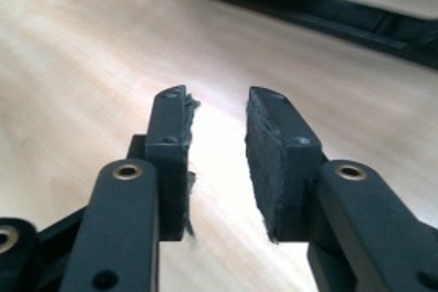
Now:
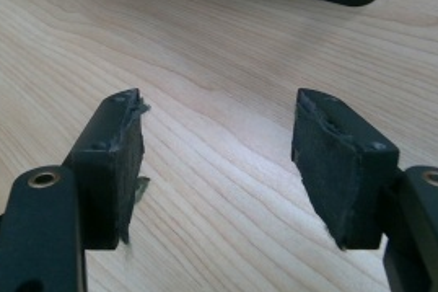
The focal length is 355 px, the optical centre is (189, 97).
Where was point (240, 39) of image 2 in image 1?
[350, 109]
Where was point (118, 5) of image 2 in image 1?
[208, 56]
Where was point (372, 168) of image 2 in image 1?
on the gripper
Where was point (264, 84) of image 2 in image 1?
[383, 161]
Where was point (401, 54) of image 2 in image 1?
out of view
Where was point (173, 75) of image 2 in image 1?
hidden
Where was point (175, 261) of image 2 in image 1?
out of view
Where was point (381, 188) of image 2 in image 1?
on the gripper
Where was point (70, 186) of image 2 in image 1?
on the gripper
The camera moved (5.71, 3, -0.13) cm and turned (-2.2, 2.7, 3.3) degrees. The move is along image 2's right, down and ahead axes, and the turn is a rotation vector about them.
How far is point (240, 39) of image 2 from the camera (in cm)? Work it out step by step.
Same point in image 1: (350, 109)
Lens distortion: small
Without the rotation = (350, 109) rotated by (2.2, -2.7, -3.3) degrees = (330, 87)
Parallax in x = 330 - 240 = 90 px
Pixels from centre = 330 - 189 = 141 px
Depth = (focal length · move right - pixels from centre · move ahead) / parallax = (355 · 5.71 - 141 · (-0.13)) / 90 = (2027.05 - (-18.33)) / 90 = 2045.38 / 90 = 22.7 cm
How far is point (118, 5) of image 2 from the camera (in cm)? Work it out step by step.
Same point in image 1: (208, 56)
Lens distortion: small
Without the rotation = (208, 56) rotated by (2.2, -2.7, -3.3) degrees = (189, 42)
Parallax in x = 189 - 118 = 71 px
Pixels from centre = 189 - 189 = 0 px
Depth = (focal length · move right - pixels from centre · move ahead) / parallax = (355 · 5.71 - 0 · (-0.13)) / 71 = (2027.05 - 0) / 71 = 2027.05 / 71 = 28.6 cm
